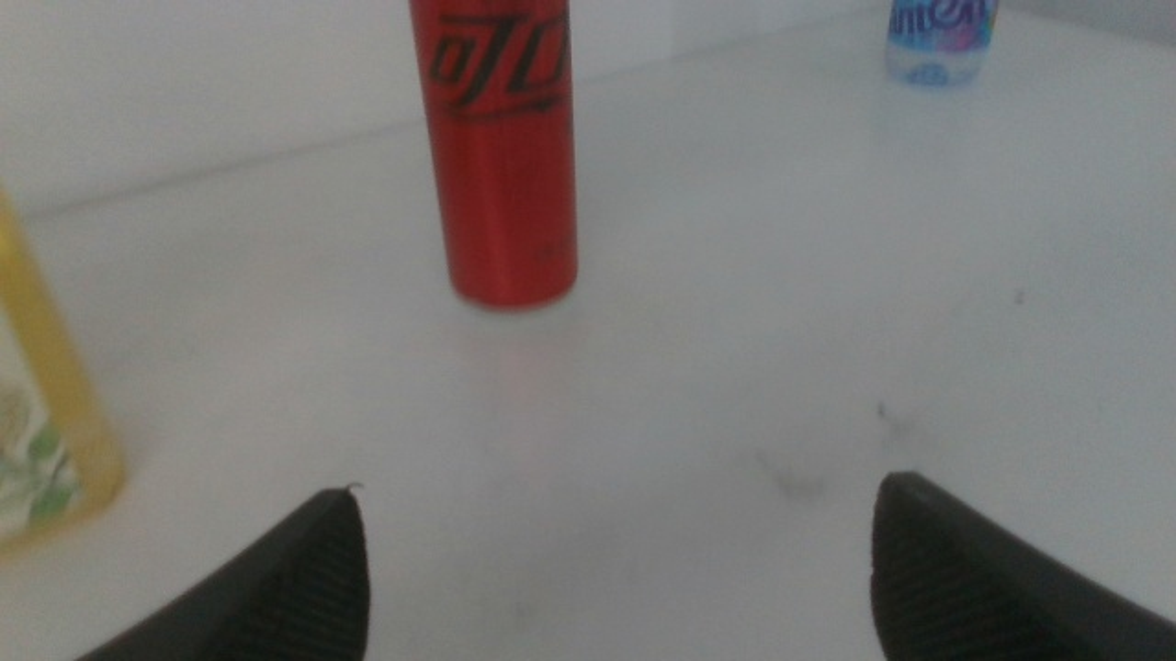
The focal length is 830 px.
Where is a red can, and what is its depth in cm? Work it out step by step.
Location: (500, 149)
Opposite edges: (431, 156), (573, 151)
Apparent size = sqrt((573 - 431)^2 + (156 - 151)^2) = 142 px
True size ≈ 5.3 cm
Depth = focal length * true size / apparent size = 830 * 5.3 / 142 = 31.0 cm
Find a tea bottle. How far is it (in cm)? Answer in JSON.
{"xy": [39, 441], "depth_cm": 24.9}
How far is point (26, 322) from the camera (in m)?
0.240
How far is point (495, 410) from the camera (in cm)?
29.8
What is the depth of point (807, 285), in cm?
36.1
